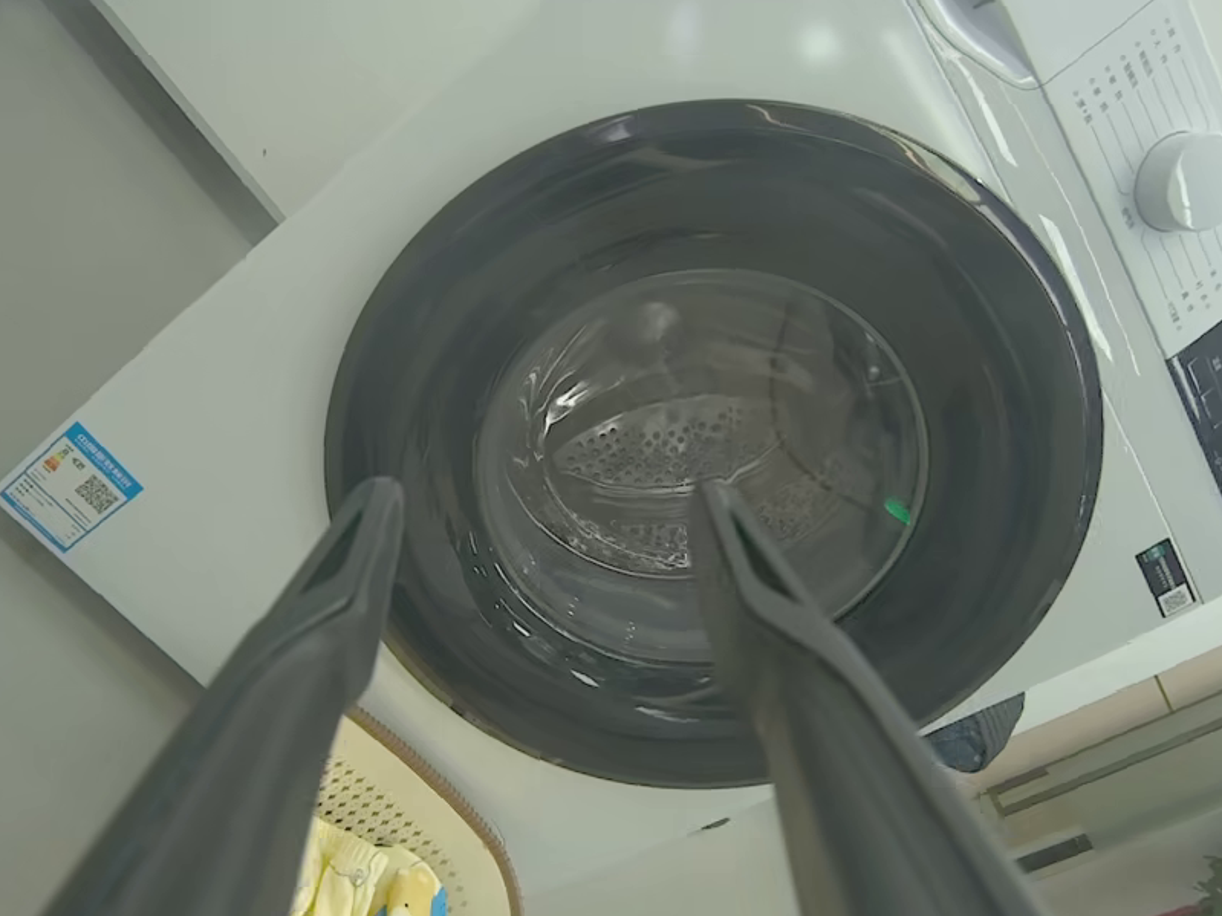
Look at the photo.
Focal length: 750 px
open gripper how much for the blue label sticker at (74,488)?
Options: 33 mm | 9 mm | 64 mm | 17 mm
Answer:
64 mm
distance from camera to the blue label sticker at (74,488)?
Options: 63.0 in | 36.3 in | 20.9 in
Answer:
20.9 in
